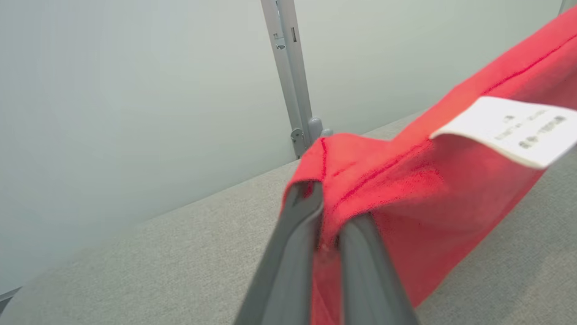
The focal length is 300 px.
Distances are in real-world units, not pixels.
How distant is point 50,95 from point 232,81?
1.128 ft

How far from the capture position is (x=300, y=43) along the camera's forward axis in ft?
2.265

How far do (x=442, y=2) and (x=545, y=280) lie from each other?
72.1cm

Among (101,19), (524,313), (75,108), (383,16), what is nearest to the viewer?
(524,313)

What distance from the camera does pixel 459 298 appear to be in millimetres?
314

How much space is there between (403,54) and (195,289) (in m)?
0.762

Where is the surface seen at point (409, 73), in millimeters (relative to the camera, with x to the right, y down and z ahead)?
(366, -269, 848)

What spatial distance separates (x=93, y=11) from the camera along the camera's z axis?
520 millimetres

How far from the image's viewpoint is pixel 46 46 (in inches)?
20.88

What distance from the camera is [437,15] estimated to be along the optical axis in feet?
2.471

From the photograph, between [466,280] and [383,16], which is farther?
[383,16]

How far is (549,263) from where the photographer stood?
31.7cm

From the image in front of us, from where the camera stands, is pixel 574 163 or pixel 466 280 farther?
pixel 574 163

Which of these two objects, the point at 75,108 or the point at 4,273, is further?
the point at 4,273

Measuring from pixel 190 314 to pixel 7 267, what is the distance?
711 millimetres

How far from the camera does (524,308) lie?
0.964 ft

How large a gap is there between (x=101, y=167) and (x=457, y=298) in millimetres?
737

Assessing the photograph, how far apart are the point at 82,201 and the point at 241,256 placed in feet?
1.761

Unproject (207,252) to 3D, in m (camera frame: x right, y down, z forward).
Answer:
(-0.110, 0.125, 0.434)

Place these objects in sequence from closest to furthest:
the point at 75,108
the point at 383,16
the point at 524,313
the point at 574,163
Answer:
1. the point at 524,313
2. the point at 574,163
3. the point at 75,108
4. the point at 383,16

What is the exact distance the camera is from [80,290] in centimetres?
44.6

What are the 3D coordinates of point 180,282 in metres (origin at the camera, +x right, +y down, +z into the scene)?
(-0.139, 0.155, 0.410)

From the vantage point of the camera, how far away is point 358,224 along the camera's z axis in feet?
0.248
